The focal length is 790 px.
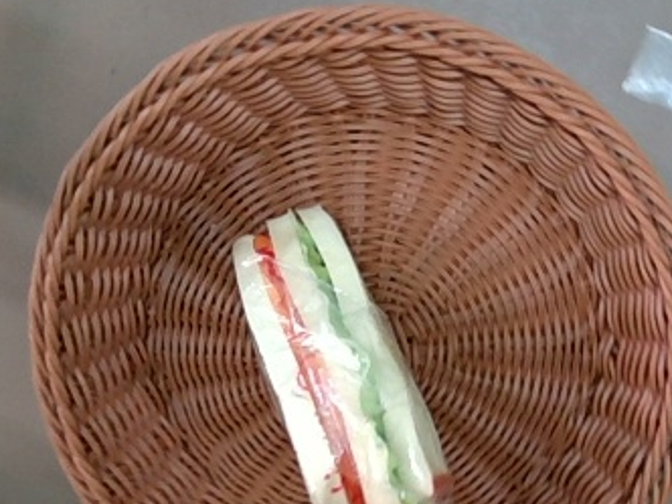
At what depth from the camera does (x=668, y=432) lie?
31.8cm

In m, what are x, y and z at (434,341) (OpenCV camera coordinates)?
(0.048, 0.043, 0.373)

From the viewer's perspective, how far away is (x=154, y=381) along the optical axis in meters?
0.40

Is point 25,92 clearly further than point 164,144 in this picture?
Yes

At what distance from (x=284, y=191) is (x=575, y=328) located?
0.15m

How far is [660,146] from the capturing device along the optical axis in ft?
1.18

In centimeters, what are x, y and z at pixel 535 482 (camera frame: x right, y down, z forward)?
(9.9, 11.5, 37.4)

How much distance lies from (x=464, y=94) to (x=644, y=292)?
0.11 metres

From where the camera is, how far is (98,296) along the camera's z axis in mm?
374

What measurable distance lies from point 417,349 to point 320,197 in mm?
85

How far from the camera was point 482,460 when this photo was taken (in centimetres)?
37.7

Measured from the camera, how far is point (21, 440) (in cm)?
42.9

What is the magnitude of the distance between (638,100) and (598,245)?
70 millimetres

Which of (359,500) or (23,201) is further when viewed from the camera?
(23,201)

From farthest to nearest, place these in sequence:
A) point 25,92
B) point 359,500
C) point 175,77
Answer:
point 25,92, point 175,77, point 359,500

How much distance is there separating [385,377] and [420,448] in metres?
0.03

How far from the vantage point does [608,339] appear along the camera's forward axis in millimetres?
357

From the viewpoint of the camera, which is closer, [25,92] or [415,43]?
[415,43]

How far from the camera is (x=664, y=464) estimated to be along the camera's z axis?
32.2 cm

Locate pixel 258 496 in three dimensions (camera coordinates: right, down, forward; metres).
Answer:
(-0.040, 0.127, 0.401)

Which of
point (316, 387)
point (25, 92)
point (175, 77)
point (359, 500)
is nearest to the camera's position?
point (359, 500)

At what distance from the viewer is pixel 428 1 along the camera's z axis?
0.37 meters
